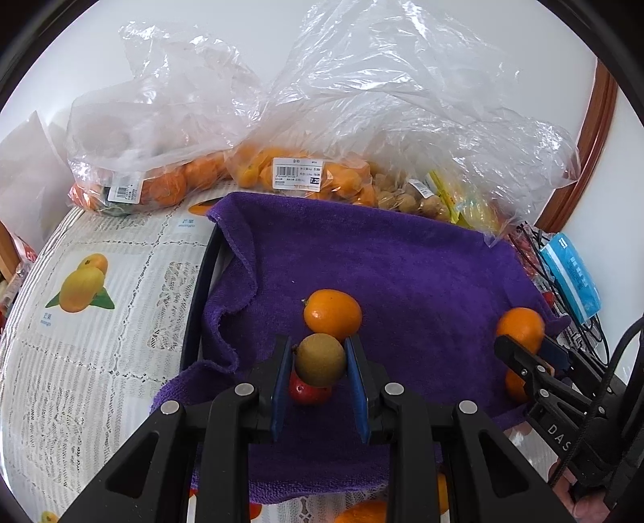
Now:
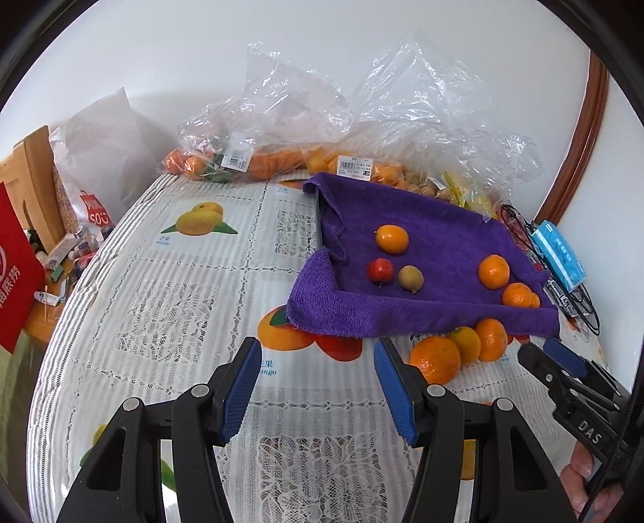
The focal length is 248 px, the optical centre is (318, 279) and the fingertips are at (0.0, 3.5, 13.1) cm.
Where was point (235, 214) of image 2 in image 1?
[119, 272]
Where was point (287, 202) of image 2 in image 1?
[188, 244]
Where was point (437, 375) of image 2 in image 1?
out of view
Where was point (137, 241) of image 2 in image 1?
[28, 318]
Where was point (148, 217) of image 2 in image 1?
[42, 279]
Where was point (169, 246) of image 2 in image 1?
[50, 328]
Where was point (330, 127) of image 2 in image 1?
[237, 120]
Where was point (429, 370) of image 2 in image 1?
out of view
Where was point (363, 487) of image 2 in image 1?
out of view
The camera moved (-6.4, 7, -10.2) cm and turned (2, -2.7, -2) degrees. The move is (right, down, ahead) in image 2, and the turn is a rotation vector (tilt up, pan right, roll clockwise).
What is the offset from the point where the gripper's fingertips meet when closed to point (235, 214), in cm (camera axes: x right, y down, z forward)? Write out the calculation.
Same point in image 1: (119, 272)
Lens distortion: too large to triangulate
Depth by eye: about 27.0 cm
Right of the camera: about -9.6 cm
Down from the camera: about -7.6 cm
Offset = (right, down, depth) - fingertips = (-9.6, -7.6, 27.0) - (0.0, 3.5, 13.1) = (-9.6, -11.1, 13.9) cm
Between the fingers? no
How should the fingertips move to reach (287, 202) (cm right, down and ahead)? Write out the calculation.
Same point in image 1: (188, 244)
Lens distortion: too large to triangulate
Depth by eye: about 30.1 cm
Right of the camera: about -3.8 cm
Down from the camera: about -9.8 cm
Offset = (right, down, depth) - fingertips = (-3.8, -9.8, 30.1) - (0.0, 3.5, 13.1) = (-3.8, -13.3, 17.0) cm
Between the fingers? no
